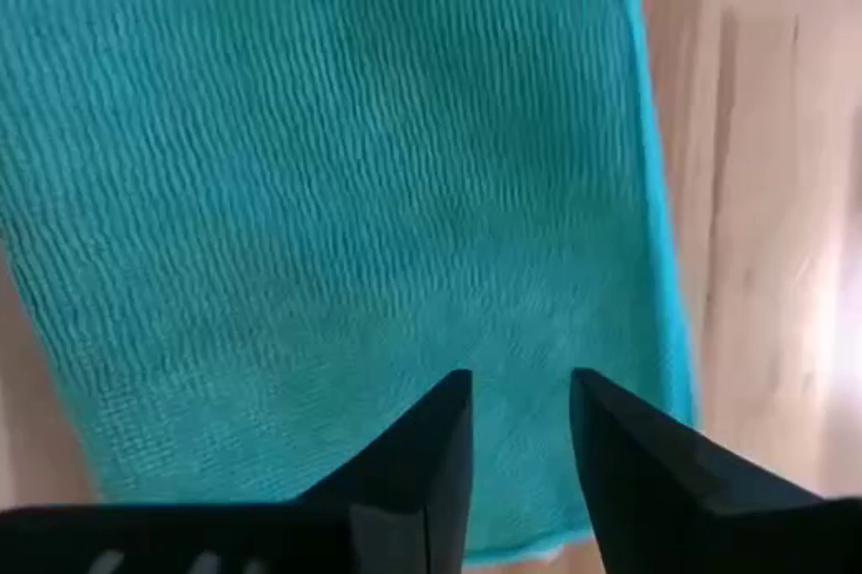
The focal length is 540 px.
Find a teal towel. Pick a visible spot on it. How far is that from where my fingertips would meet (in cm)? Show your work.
Where the fingertips would meet: pixel (521, 391), depth ≈ 10.9 cm
Teal towel: pixel (323, 191), depth ≈ 12.6 cm
Ahead = object depth - fingertip depth = 12.6 - 10.9 = 1.7 cm
Right of the fingertips ≈ -4.5 cm
Down from the fingertips ≈ -4.4 cm
Total distance = sqrt(ahead^2 + right^2 + down^2) = sqrt(1.7^2 + (-4.5)^2 + (-4.4)^2) = 6.5 cm
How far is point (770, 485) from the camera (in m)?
0.061
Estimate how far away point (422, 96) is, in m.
0.128
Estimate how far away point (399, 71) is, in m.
0.126
